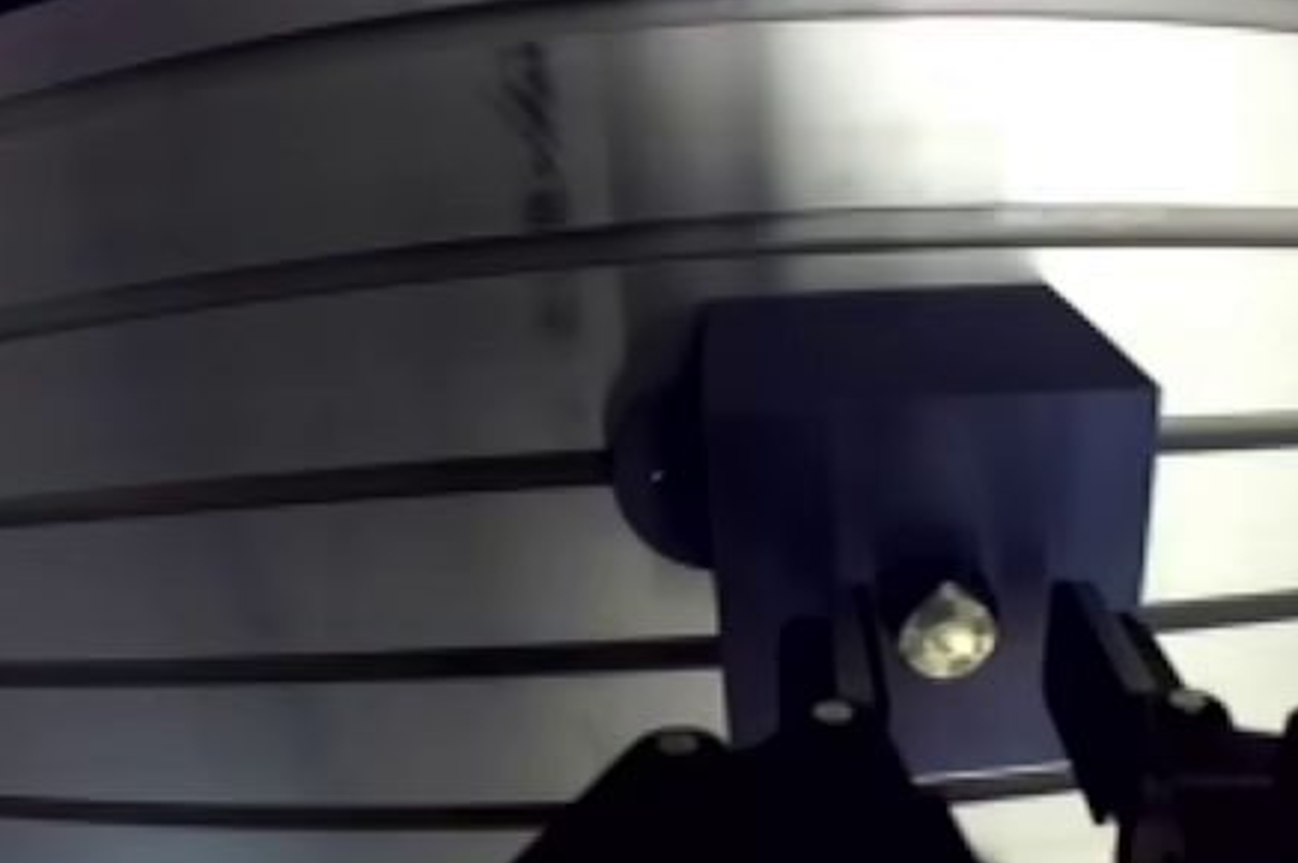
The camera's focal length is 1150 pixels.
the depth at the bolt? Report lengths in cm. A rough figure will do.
18 cm
